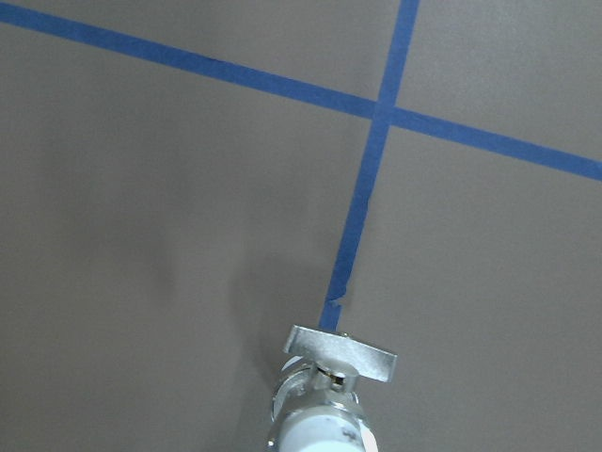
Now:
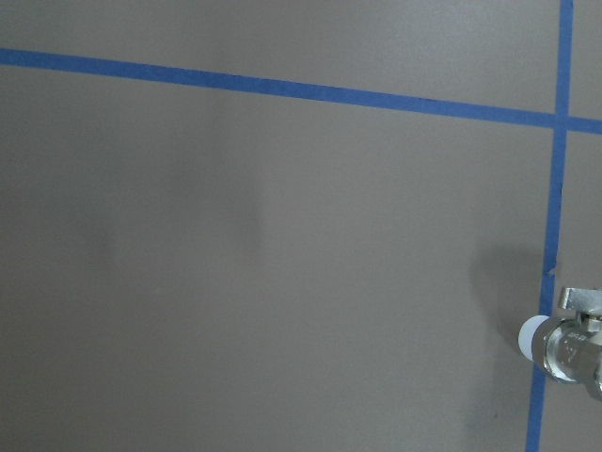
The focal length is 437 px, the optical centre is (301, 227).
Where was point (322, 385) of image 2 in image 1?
[18, 387]
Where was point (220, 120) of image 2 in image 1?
out of view
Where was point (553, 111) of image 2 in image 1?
[376, 98]
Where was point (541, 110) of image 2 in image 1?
[358, 94]
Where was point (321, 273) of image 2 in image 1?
[37, 251]
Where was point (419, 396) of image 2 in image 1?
[138, 425]
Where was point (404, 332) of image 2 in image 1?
[132, 343]
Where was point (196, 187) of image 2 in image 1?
out of view
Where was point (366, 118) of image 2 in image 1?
[124, 67]
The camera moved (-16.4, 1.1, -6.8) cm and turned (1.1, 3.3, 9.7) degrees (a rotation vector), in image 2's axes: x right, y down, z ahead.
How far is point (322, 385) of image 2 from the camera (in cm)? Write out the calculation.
Match in image 1: (18, 387)
Lens distortion: small
Without the rotation = (18, 387) rotated by (-1.1, -3.3, -9.7) degrees = (12, 453)
Parallax in x = 12 - 322 = -310 px
Pixels from centre = 12 - 301 = -289 px
Depth = (focal length · move right - pixels from centre · move ahead) / parallax = (437 · (-16.4) - (-289) · (-6.8)) / (-310) = (-7166.8 - 1965.2) / (-310) = -9132 / (-310) = 29.5 cm
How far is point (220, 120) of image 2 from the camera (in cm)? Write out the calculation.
Match in image 1: out of view, so can't triangulate
Depth ≈ 28.6 cm
